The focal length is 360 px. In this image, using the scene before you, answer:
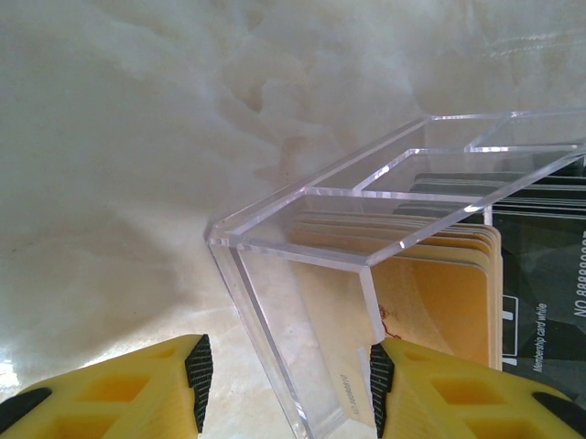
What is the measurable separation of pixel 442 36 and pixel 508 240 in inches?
3.21

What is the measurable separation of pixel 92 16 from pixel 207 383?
0.292 ft

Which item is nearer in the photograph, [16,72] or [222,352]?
[16,72]

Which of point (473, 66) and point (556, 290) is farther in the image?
point (473, 66)

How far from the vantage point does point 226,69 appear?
93mm

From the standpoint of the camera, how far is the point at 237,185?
103 mm

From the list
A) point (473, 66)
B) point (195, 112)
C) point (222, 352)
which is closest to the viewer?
point (195, 112)

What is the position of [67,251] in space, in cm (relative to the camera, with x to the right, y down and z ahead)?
(-5.2, 0.7, 8.4)

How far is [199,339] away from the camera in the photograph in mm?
86

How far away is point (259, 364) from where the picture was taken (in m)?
0.125

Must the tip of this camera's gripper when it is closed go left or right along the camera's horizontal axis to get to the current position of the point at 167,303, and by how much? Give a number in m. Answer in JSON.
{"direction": "left", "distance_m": 0.035}

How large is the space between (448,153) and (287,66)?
0.083 meters

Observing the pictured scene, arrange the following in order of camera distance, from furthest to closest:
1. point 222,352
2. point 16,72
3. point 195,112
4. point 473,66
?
point 473,66 > point 222,352 > point 195,112 > point 16,72

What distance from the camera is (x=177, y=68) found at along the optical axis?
3.41 inches

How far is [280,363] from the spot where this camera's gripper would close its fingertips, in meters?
0.041

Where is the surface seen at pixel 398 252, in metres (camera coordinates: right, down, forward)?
(0.027, 0.007, 0.088)

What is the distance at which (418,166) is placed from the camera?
14.0 centimetres

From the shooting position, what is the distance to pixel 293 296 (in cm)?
12.5

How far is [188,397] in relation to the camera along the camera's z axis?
0.250 ft

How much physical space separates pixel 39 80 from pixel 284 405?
129 mm

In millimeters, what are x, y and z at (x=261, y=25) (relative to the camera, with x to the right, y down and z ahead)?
(-7, -52, 95)

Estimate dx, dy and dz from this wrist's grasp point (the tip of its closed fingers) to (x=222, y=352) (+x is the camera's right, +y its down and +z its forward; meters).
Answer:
(-0.021, 0.008, 0.022)

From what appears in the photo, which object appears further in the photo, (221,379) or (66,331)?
(221,379)

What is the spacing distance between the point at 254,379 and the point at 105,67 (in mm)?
105

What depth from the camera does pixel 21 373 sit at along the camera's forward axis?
0.086m

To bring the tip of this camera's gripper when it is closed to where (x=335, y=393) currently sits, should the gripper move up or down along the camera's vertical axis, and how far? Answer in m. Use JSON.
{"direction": "down", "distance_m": 0.038}

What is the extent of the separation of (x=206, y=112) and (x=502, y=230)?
0.276 feet
